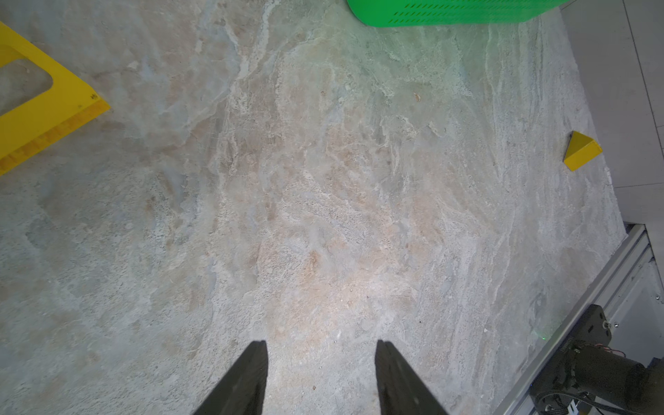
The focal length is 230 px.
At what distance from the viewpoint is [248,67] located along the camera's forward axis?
212 mm

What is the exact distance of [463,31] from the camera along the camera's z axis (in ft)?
0.998

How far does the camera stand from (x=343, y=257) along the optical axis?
242 millimetres

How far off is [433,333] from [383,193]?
17.2 cm

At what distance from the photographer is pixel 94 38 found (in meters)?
0.173

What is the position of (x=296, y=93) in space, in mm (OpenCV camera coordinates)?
(-29, -109, 227)

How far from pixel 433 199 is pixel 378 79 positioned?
0.147 m

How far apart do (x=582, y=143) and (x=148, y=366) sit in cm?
62.0

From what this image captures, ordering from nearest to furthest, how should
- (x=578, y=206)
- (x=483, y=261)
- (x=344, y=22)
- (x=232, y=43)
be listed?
(x=232, y=43) → (x=344, y=22) → (x=483, y=261) → (x=578, y=206)

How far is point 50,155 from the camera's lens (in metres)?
0.165

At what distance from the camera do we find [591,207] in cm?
41.0

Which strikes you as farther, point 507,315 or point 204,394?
point 507,315

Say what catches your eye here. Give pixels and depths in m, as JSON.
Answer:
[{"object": "marbled table", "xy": [323, 180], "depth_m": 0.235}]

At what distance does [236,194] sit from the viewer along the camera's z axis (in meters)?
0.207

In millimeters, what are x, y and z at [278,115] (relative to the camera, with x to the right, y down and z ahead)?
(-45, -86, 220)

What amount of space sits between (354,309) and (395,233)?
9.0 cm

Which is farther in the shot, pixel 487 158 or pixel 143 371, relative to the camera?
pixel 487 158

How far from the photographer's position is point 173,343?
0.189m
